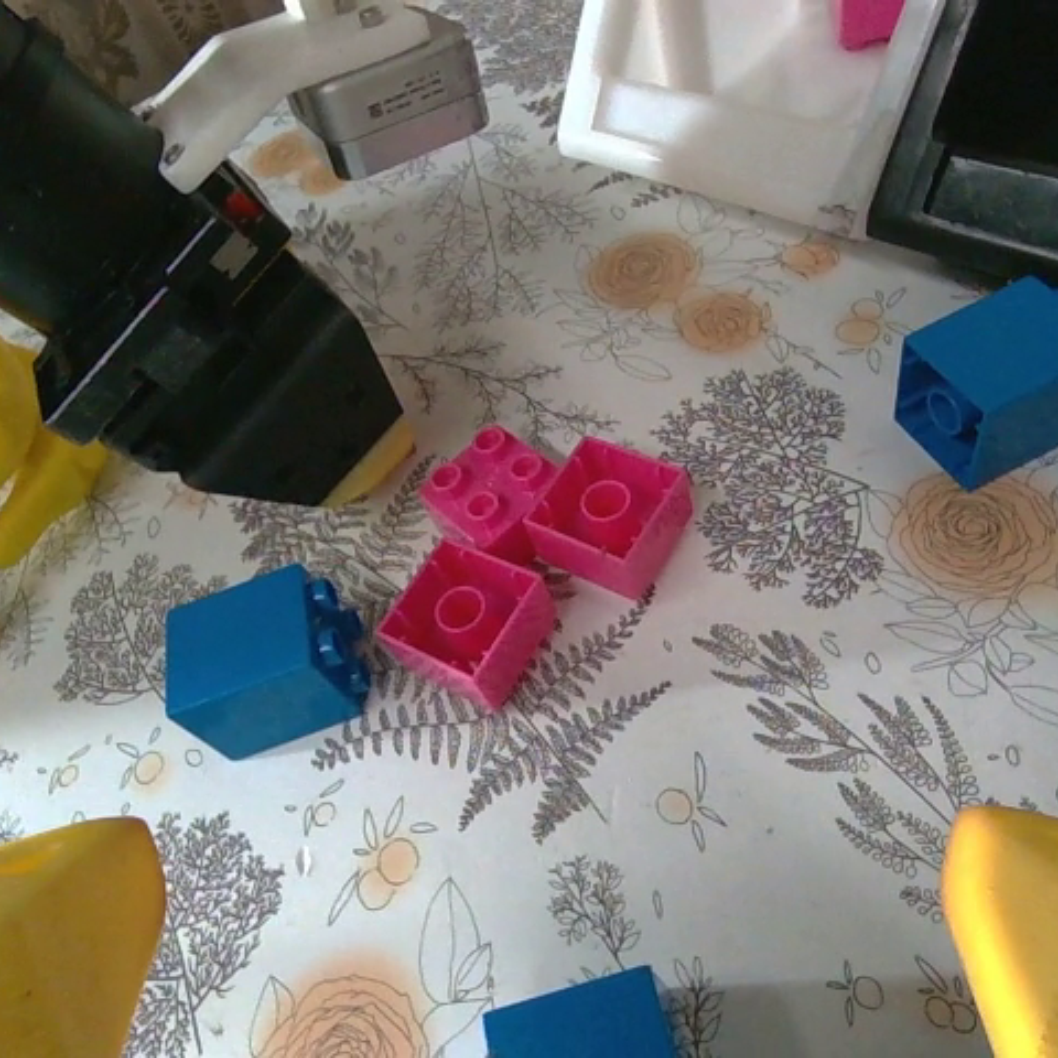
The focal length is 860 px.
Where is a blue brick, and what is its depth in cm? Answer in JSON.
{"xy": [1008, 375], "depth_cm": 20.3}
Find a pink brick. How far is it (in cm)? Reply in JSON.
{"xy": [611, 516], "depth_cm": 21.8}
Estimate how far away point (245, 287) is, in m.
0.20
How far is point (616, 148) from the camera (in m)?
0.30
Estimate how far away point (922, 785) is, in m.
0.19
